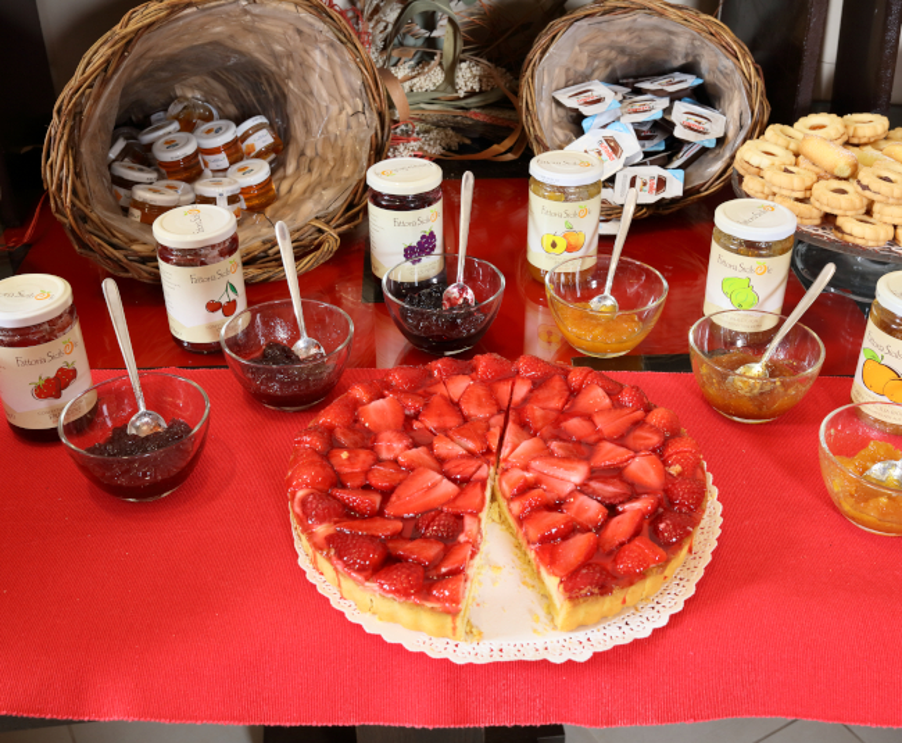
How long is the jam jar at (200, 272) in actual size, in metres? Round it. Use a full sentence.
The length of the jam jar at (200, 272) is about 0.11 m.

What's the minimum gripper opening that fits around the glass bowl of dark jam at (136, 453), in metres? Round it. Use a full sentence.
The width of the glass bowl of dark jam at (136, 453) is 0.10 m.

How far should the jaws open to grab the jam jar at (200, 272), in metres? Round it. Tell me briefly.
The jam jar at (200, 272) is approximately 0.06 m in width.

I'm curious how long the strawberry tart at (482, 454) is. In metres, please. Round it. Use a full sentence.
Judging from the image, the strawberry tart at (482, 454) is about 0.27 m long.

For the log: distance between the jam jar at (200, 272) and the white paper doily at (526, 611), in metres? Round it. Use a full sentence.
In the real scene, the jam jar at (200, 272) and the white paper doily at (526, 611) are separated by 0.38 m, point to point.

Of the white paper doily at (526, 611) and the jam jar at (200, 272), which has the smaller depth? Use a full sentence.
Of the white paper doily at (526, 611) and the jam jar at (200, 272), the shallower in depth is the white paper doily.

